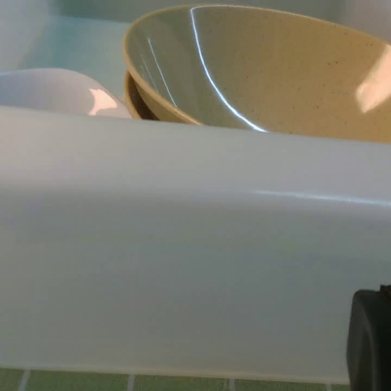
The point at (303, 118) sits 36.9cm from the camera.
The picture puts the point at (273, 31) at a depth of 35.9cm.
Measured from the camera, the point at (196, 87) is 35.0cm away.
